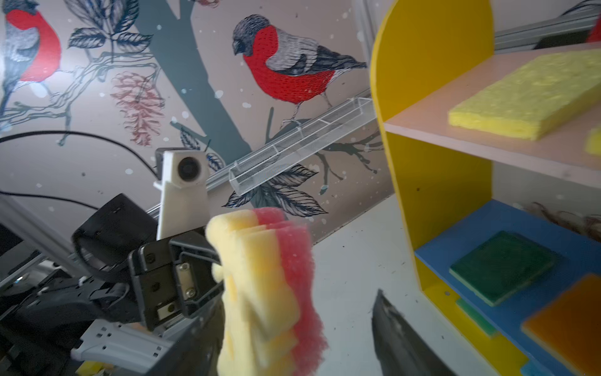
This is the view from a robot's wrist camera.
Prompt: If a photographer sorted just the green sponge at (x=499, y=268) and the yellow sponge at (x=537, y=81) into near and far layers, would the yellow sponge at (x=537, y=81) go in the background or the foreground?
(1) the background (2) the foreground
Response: (2) the foreground

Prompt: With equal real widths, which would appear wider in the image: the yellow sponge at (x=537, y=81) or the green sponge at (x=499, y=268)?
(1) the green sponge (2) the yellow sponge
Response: (2) the yellow sponge

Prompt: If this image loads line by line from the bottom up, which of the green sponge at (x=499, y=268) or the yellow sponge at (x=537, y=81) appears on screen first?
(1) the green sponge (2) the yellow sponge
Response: (1) the green sponge

